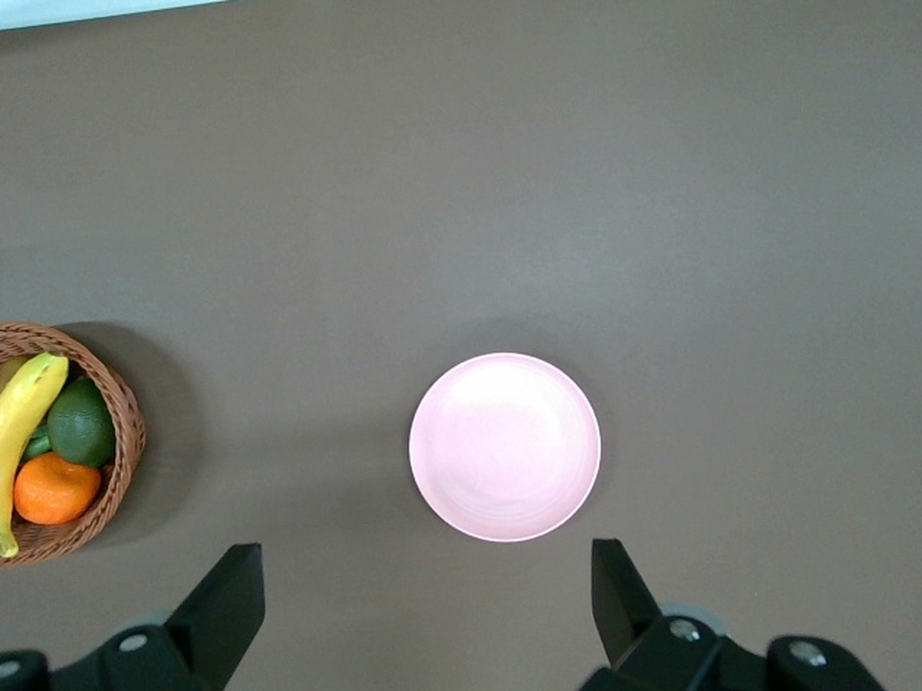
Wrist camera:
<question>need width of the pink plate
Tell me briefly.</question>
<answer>The pink plate is approximately 19.5 cm in width.</answer>
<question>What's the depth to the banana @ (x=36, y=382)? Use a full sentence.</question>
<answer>As far as I can tell, the banana @ (x=36, y=382) is 52.1 cm from the camera.</answer>
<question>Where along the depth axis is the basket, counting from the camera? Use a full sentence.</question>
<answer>From the viewpoint of this photo, the basket is 55.7 cm away.</answer>
